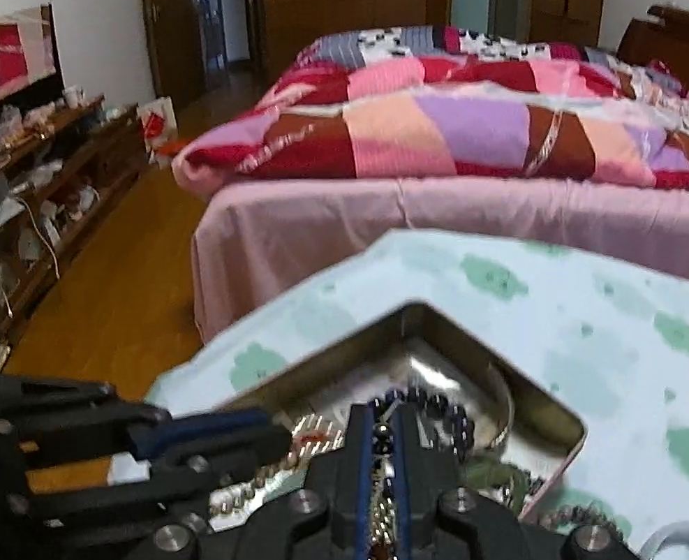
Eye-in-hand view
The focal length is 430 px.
For the tin @ [542, 402] and the low cabinet @ [40, 175], whose distance to the camera is larger? Tell me briefly. The low cabinet is further away.
Find the depth of the cloud-print tablecloth @ [633, 362]. [cm] Tell me briefly. Looks like 27.9cm.
Please compute the straight-line distance between the cloud-print tablecloth @ [633, 362] and the tin @ [542, 402]. [cm] Tell me briefly. 12.5cm
In this image, which is closer: the surface at [624, 79] or the surface at [199, 357]? Tell me briefly. That would be the surface at [199, 357].
